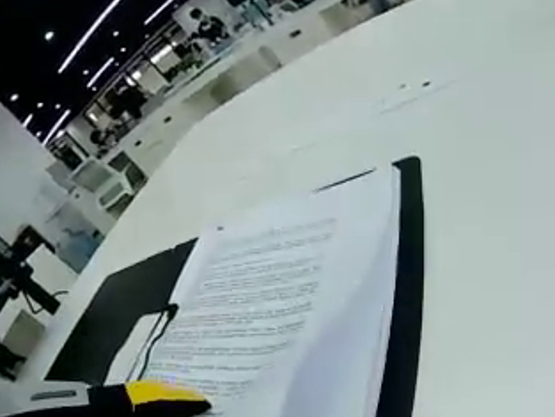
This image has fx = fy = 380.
> What's the length of the vector from pixel (73,396) to pixel (128,112) in inches? Tell me briefly.
They're about 211.1 inches apart.
> ok so pixel (346,57) and pixel (128,112), which one is further away from the camera in this shot
Tell me briefly.
I think pixel (128,112).
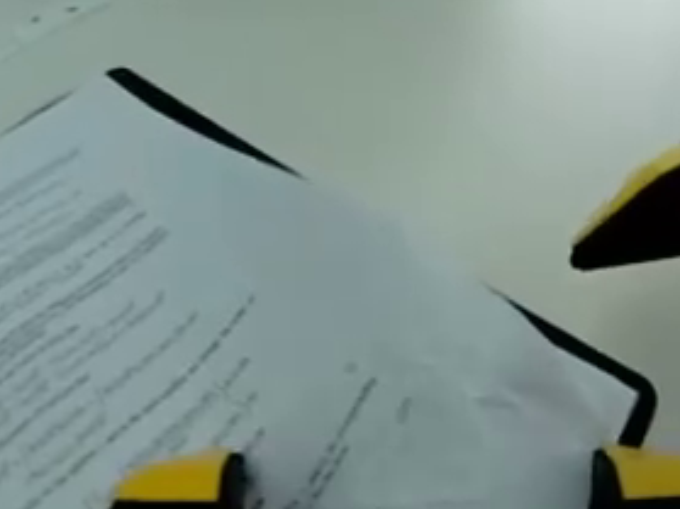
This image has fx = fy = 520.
> What's the length of the vector from pixel (354,359) to pixel (559,286) in inches? Tell me briefly.
They're about 3.4 inches apart.
> ok so pixel (400,308) and pixel (244,10), which one is further away from the camera in this shot
Tell me briefly.
I think pixel (244,10).
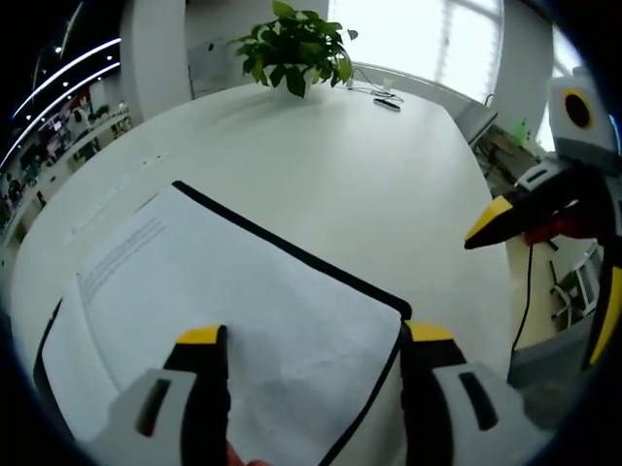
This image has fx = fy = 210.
> What's the length of the vector from pixel (476,194) to pixel (234,283) in inches? Tell me briefly.
They're about 15.1 inches apart.
> ok so pixel (418,106) and pixel (476,194), which one is further away from the camera in this shot
Tell me briefly.
I think pixel (418,106).
